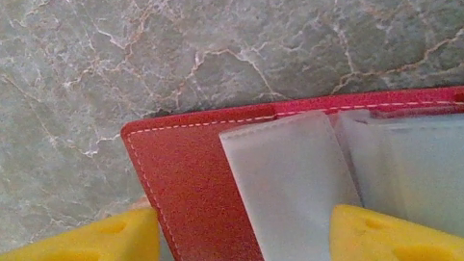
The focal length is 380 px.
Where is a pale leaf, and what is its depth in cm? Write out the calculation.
Pixel: (290, 209)
Edge pixels: (254, 232), (359, 195)
Size in pixels = sqrt((359 - 254)^2 + (232 - 195)^2) = 111 px
Actual size ≈ 3.0 cm
Depth = focal length * actual size / size in pixels = 380 * 3.0 / 111 = 10.3 cm
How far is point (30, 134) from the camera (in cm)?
18.3
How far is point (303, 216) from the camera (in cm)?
9.7
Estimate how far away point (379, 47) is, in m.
0.082
